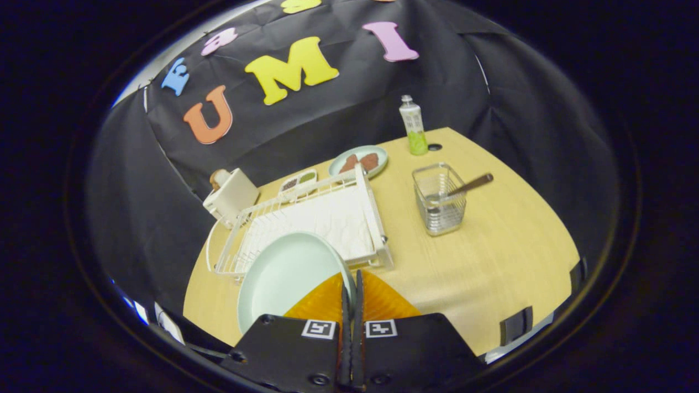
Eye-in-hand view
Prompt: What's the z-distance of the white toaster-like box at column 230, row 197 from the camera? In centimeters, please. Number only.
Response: 50.3

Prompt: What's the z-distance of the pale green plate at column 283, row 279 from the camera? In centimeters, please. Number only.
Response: 19.9

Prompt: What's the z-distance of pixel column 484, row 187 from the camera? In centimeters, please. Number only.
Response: 31.2

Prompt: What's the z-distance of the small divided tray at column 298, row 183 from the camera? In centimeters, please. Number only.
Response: 62.4

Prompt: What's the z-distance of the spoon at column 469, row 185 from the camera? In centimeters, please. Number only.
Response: 20.3

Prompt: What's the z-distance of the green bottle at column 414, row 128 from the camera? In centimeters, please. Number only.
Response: 42.9

